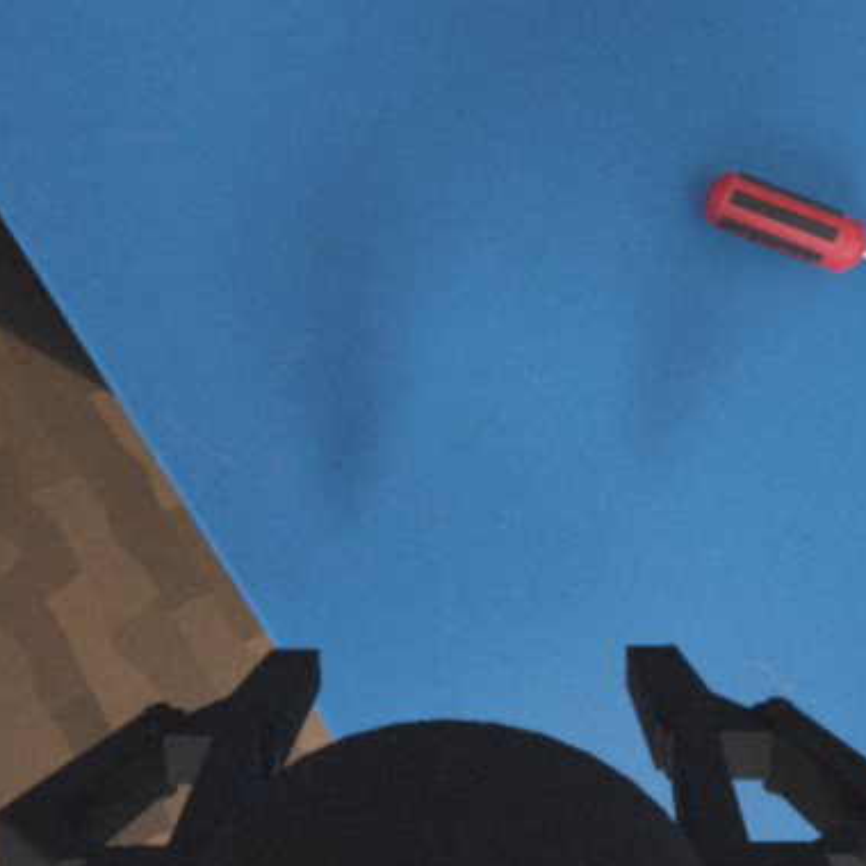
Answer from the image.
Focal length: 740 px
The remaining forward travel before the fingers are even with the screwdriver is 6.0 centimeters.
The arm's lateral step to align the jaws with the screwdriver is 9.1 centimeters to the right.
To be in line with pixel (509,368), the fingertips should slide 0.9 centimeters to the right.
To center on pixel (361,30), the arm must translate left.
Relative to where the jaws point in the wrist view, the screwdriver is 9.8 centimeters up.
Counting only the direction the gripper points, pixel (509,368) is ahead of the jaw tips by 5.5 centimeters.
